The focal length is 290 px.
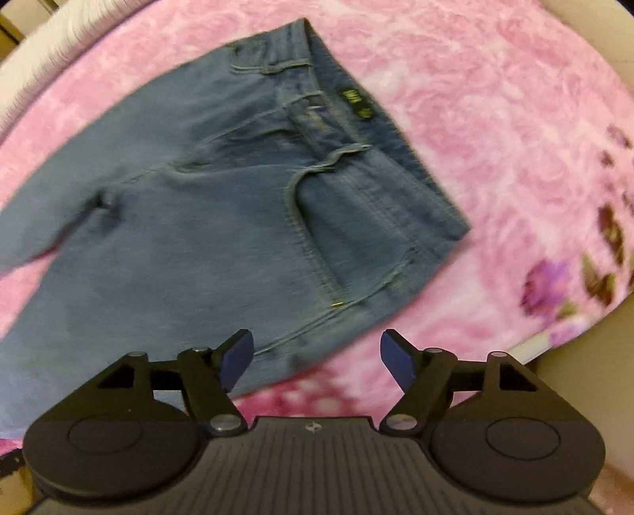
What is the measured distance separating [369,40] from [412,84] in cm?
9.9

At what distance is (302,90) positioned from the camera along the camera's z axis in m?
0.25

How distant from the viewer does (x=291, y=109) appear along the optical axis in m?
0.24

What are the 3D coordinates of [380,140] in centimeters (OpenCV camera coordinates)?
(5.5, -10.8, 22.9)

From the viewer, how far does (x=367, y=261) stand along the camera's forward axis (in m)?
0.20

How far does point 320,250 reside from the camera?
8.25 inches

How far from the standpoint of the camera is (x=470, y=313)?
0.645ft

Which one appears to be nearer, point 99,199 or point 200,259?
point 200,259

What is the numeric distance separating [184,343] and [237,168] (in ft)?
0.48

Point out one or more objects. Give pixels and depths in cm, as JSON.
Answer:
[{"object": "jeans", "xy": [206, 222], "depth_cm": 22.0}]

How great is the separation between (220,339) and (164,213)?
0.12m

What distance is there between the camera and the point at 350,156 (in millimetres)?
219

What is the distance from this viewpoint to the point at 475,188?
0.21m

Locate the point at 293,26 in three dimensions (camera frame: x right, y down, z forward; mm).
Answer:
(-29, -302, 276)

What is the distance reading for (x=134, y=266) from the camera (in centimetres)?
23.4

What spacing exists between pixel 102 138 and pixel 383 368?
46.0cm

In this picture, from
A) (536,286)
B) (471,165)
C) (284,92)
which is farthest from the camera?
(284,92)

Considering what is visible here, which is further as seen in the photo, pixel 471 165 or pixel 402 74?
pixel 402 74
